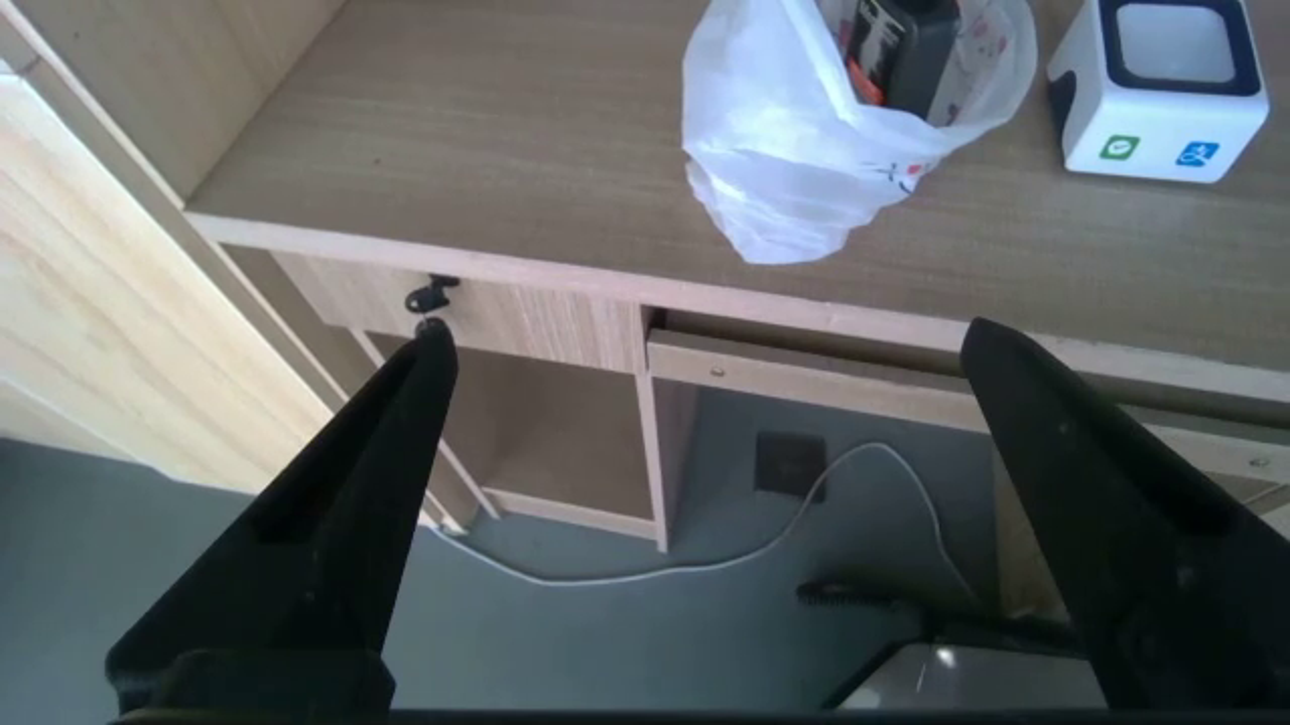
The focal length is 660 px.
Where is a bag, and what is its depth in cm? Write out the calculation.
Position in the image: (809, 158)
Opposite edges: (684, 131), (984, 131)
Span in the image = 984 - 684 = 300 px
Actual span ≈ 16.6 cm
Depth = focal length * actual span / span in the image = 660 * 16.6 / 300 = 36.5 cm
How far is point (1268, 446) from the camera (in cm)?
43.1
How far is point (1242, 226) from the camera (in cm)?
41.3
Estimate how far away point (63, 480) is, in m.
1.175
